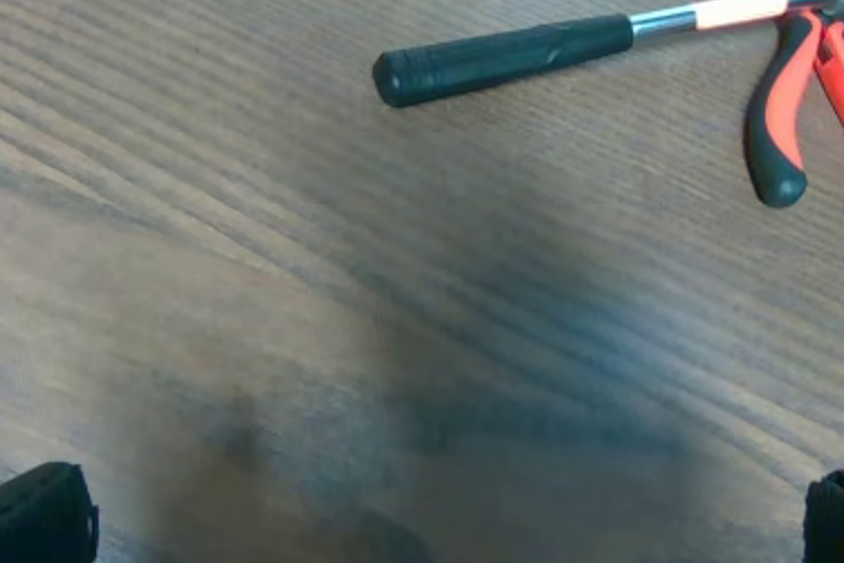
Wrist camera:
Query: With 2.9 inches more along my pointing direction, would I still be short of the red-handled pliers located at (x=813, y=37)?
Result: yes
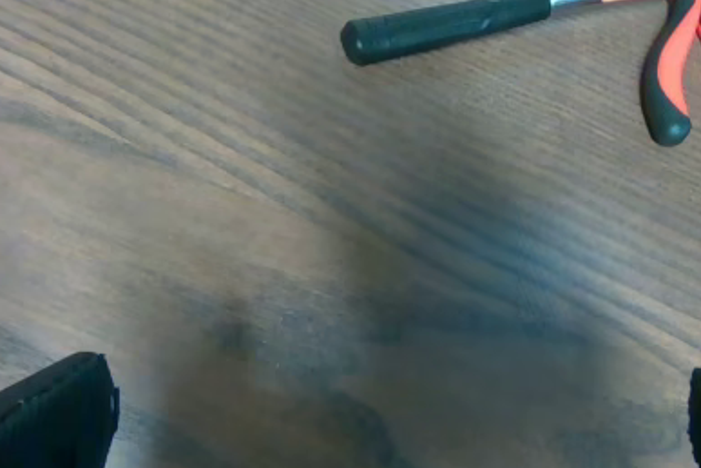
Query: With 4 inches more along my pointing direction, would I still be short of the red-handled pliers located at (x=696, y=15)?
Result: yes
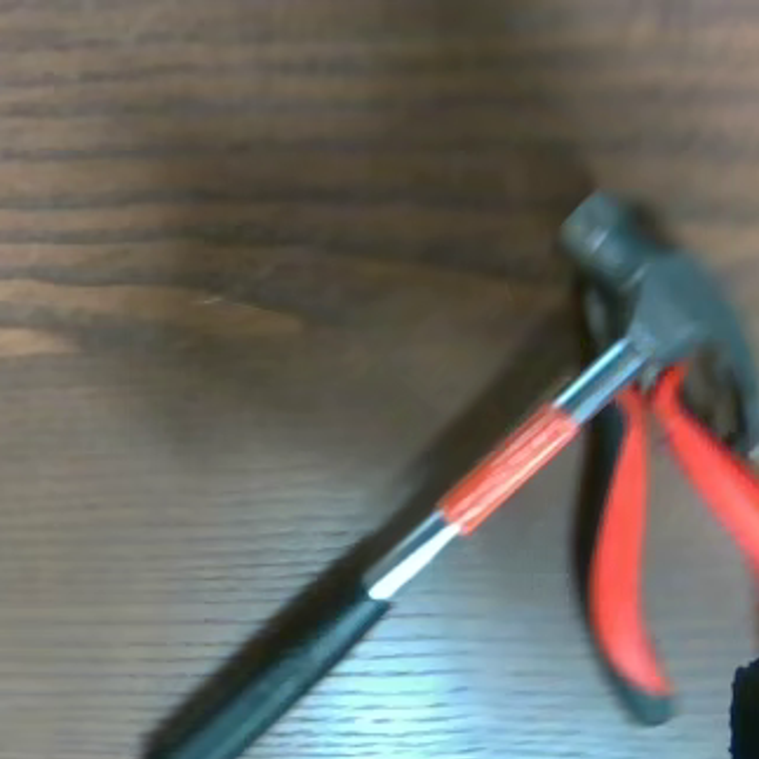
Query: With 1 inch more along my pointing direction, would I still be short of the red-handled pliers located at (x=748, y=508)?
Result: yes
